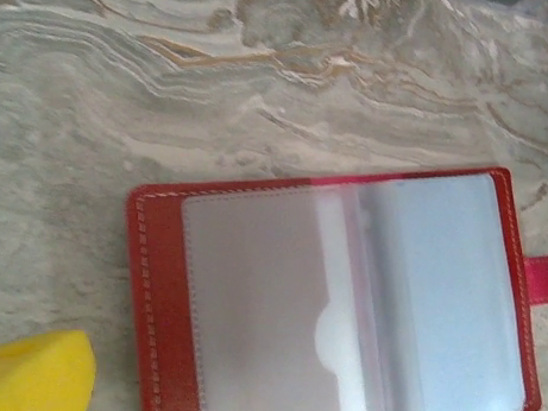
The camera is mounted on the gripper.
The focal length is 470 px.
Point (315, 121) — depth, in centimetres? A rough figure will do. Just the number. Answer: 16
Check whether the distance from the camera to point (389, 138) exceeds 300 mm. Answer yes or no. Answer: No
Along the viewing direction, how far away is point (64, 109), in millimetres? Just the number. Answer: 133
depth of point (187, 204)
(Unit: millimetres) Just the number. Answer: 133
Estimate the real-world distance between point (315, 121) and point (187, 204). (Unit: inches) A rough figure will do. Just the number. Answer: 2
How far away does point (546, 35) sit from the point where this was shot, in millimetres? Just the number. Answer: 220
